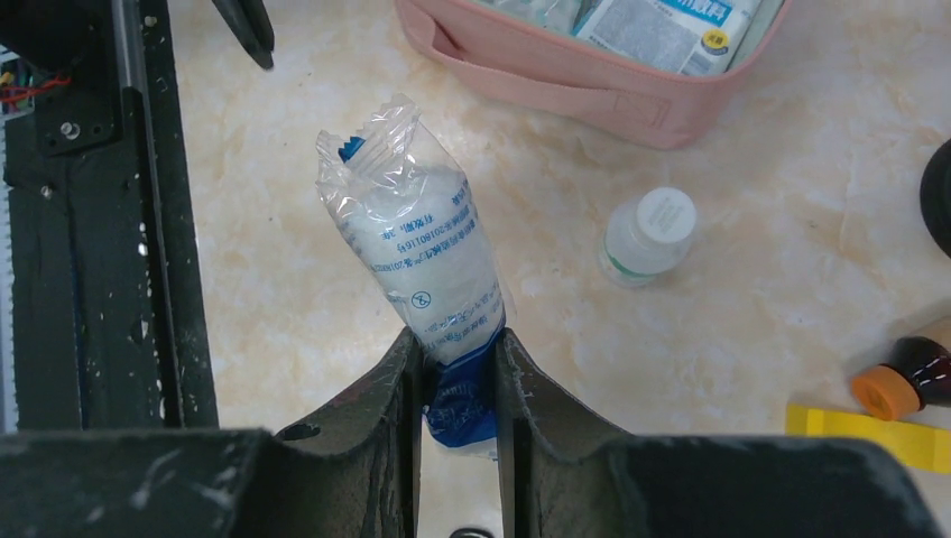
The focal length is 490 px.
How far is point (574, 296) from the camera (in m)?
0.34
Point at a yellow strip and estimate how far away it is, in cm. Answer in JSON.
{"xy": [916, 443], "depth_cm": 27.7}
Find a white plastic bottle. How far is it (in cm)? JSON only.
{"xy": [645, 247], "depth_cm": 25.2}
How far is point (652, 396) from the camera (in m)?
0.32
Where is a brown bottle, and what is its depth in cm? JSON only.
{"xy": [903, 386], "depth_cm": 26.8}
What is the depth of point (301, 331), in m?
0.36
